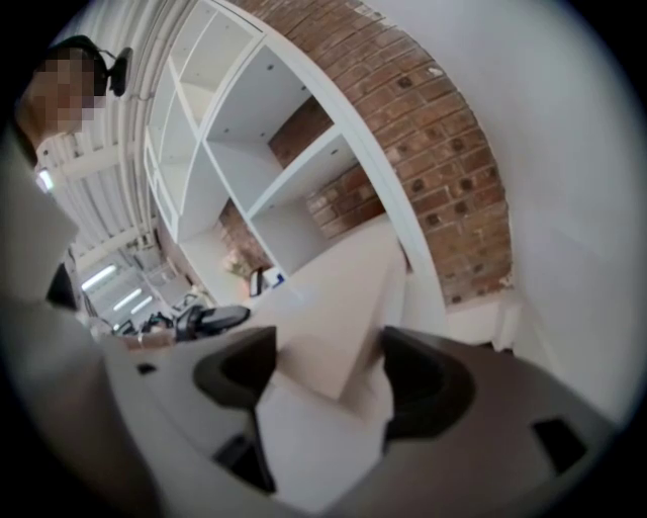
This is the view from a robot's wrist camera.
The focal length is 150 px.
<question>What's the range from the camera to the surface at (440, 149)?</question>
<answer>Roughly 12.6 inches</answer>
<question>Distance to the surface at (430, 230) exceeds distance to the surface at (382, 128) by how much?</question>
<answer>Roughly 3.1 inches</answer>
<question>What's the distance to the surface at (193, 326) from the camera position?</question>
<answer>Roughly 7.3 inches</answer>
